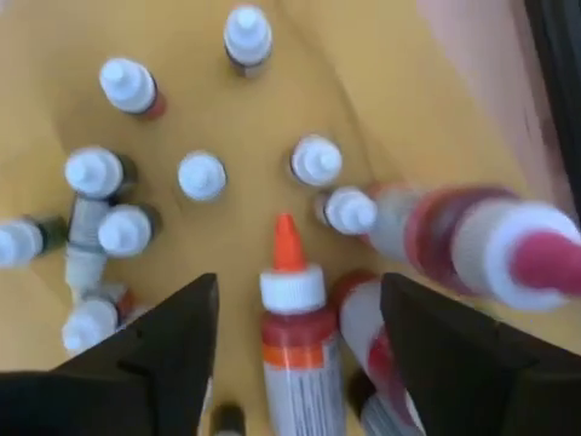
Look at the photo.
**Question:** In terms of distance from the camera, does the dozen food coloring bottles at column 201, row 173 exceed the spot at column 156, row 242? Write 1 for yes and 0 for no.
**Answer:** 0

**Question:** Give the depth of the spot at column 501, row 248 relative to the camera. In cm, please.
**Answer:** Around 10.1 cm.

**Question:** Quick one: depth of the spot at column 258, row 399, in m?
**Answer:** Maybe 0.197 m.

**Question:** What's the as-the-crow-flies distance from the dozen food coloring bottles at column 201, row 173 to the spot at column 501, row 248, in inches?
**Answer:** It's about 3.7 in.

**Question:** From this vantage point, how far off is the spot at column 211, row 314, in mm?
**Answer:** Roughly 93 mm from the viewpoint.

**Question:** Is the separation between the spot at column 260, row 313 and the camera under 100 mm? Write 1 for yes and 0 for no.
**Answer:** 0

